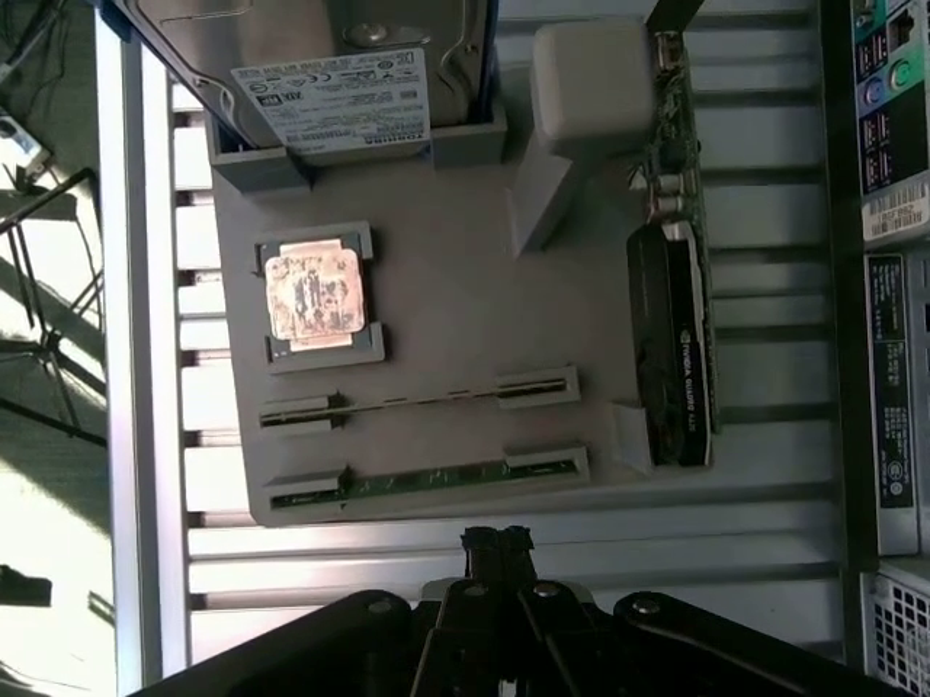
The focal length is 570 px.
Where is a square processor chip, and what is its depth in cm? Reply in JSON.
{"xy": [317, 291], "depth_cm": 26.1}
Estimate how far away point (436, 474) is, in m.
0.264
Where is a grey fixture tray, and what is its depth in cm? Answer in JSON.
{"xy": [452, 321], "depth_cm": 27.5}
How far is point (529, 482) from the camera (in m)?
0.249
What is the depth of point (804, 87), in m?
0.285
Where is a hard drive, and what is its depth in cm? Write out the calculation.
Pixel: (342, 66)
Opposite edges: (178, 77), (488, 77)
Size in the image = 488 - 178 = 310 px
Real size ≈ 10.8 cm
Depth = focal length × real size / size in the image = 570 × 10.8 / 310 = 19.9 cm
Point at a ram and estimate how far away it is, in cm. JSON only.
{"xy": [438, 474], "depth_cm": 26.4}
